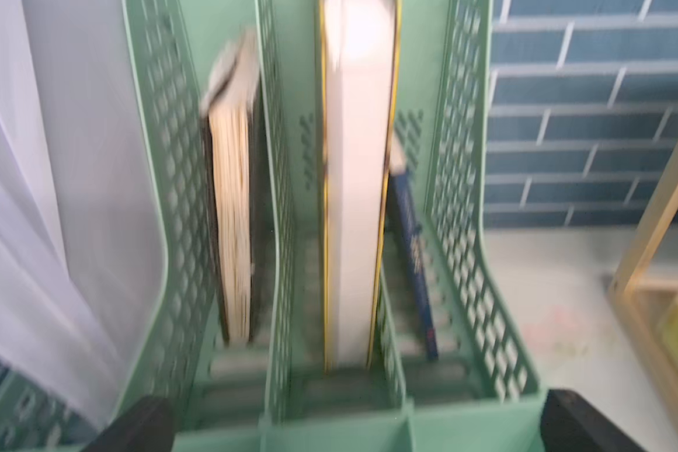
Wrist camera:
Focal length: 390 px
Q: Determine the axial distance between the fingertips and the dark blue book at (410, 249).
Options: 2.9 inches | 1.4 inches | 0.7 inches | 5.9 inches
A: 5.9 inches
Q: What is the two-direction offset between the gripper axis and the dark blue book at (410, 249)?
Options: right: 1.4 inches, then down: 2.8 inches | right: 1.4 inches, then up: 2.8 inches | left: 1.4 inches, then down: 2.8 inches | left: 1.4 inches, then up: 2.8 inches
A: right: 1.4 inches, then down: 2.8 inches
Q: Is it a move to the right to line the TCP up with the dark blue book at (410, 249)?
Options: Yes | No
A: Yes
